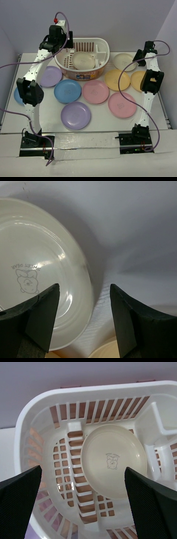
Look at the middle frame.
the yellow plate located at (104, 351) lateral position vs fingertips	0.027 metres to the right
